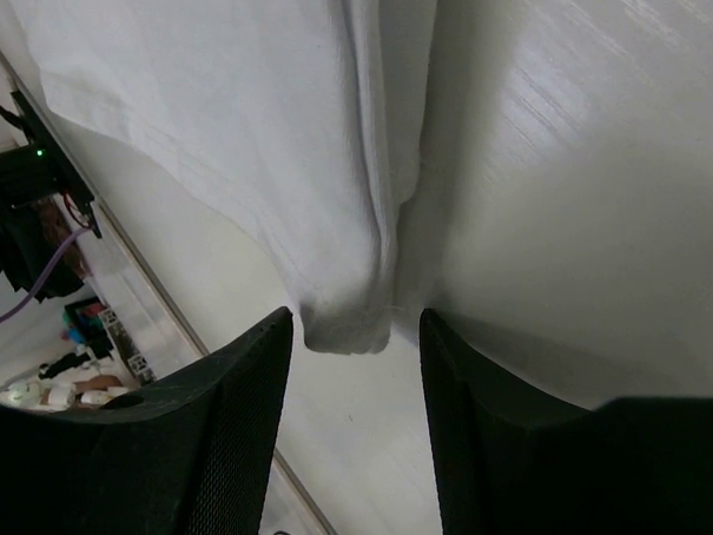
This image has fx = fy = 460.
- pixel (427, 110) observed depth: 10.7 centimeters
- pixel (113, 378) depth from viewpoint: 107.1 centimeters
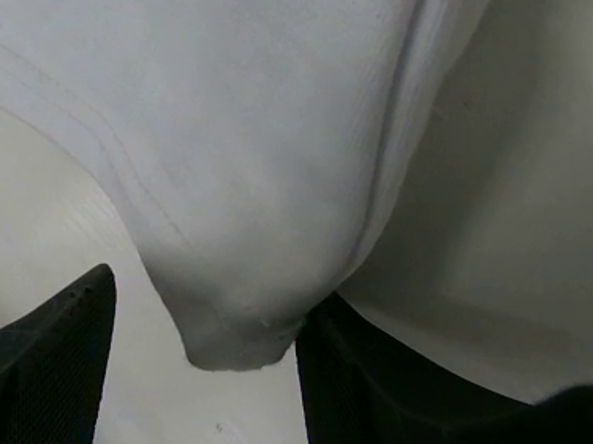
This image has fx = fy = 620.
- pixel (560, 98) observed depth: 9.0 centimeters
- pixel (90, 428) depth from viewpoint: 12.1 centimeters
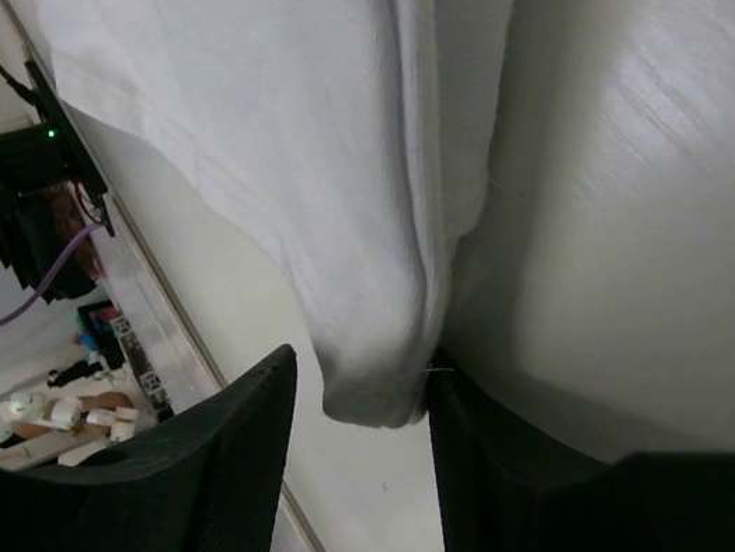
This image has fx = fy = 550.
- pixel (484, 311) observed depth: 11.7 centimeters
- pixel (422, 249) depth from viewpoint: 10.3 centimeters
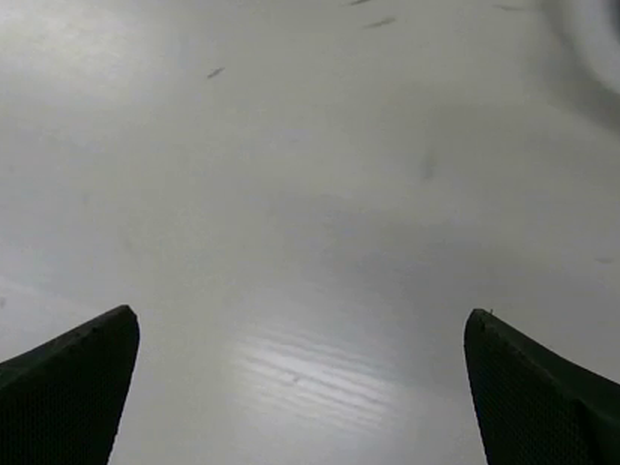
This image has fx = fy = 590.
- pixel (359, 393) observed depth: 33.5 centimeters
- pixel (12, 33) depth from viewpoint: 27.2 centimeters
